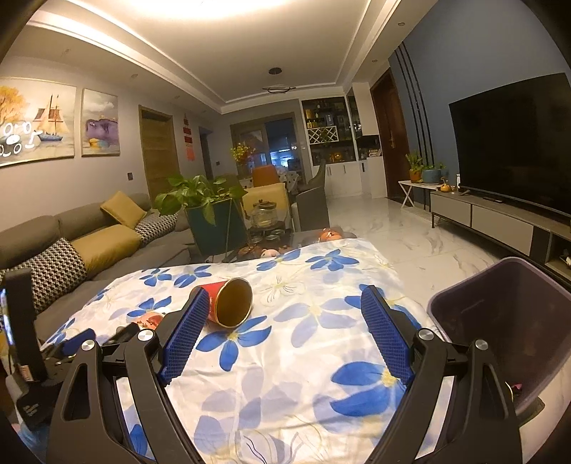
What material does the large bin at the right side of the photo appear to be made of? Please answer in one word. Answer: Plastic
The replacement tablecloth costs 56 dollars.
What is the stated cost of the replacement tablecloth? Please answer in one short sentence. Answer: The replacement tablecloth costs 56 dollars.
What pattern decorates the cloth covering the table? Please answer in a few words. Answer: Blue flowers on white
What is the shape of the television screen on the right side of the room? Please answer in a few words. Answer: Rectangular and flat
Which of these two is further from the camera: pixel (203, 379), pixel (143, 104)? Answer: pixel (143, 104)
